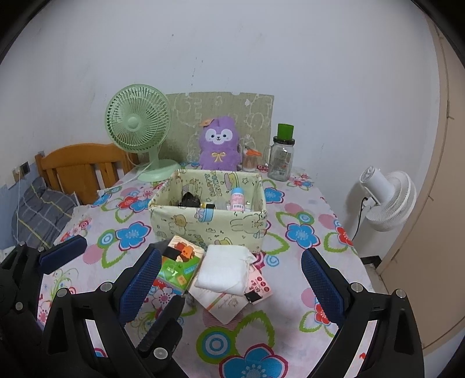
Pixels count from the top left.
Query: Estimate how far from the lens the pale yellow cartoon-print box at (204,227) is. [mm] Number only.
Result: 282
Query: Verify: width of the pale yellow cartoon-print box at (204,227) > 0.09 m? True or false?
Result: True
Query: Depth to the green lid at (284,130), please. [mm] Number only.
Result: 513
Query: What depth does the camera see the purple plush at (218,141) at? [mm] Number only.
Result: 567
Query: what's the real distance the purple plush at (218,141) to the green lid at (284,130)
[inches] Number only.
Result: 9
